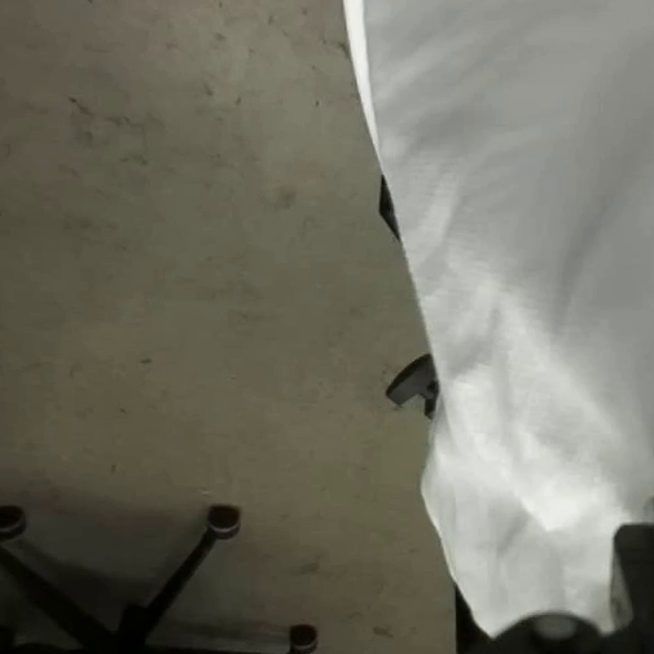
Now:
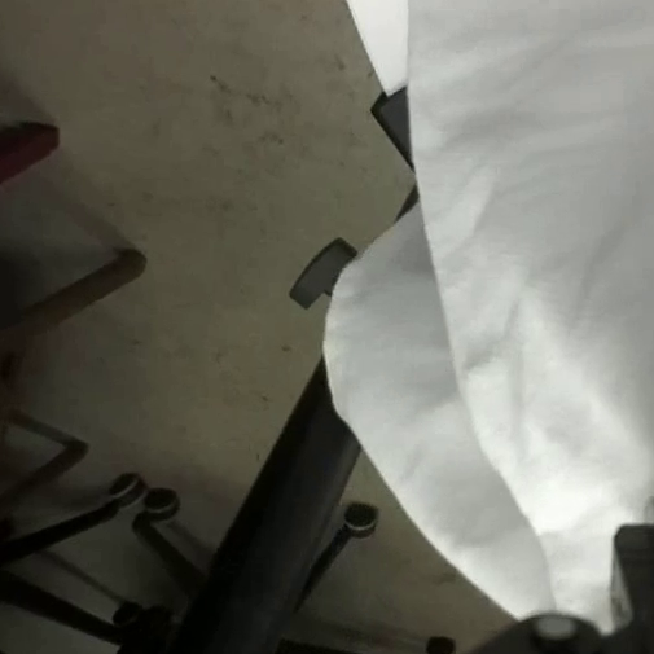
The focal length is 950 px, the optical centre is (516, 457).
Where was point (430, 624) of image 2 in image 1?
[293, 614]
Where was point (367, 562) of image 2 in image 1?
[229, 561]
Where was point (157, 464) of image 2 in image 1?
[1, 481]
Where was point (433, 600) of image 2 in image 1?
[296, 591]
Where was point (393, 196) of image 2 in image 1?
[260, 213]
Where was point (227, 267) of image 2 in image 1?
[83, 283]
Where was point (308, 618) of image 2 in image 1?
[168, 621]
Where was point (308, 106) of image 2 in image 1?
[174, 129]
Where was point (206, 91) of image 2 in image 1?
[64, 112]
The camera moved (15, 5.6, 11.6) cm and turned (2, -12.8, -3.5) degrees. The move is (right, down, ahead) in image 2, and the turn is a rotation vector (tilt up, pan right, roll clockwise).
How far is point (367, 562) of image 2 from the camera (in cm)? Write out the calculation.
Same point in image 1: (229, 561)
Lens distortion: small
Without the rotation = (229, 561) rotated by (-2, 12.8, 3.5) degrees = (442, 579)
Disparity in x = 442 - 367 = 75 px
Pixels from centre = 442 - 516 = -74 px
Depth = (focal length * move right - pixels from centre * move ahead) / disparity = (950 * 15 - (-74) * 11.6) / 75 = (14250 - (-858.4)) / 75 = 15108.4 / 75 = 201.4 cm
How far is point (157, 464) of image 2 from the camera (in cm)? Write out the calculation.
Same point in image 1: (1, 481)
Lens distortion: small
Without the rotation = (1, 481) rotated by (-2, 12.8, 3.5) degrees = (248, 488)
Disparity in x = 248 - 157 = 91 px
Pixels from centre = 248 - 516 = -268 px
Depth = (focal length * move right - pixels from centre * move ahead) / disparity = (950 * 15 - (-268) * 11.6) / 91 = (14250 - (-3108.8)) / 91 = 17358.8 / 91 = 190.8 cm
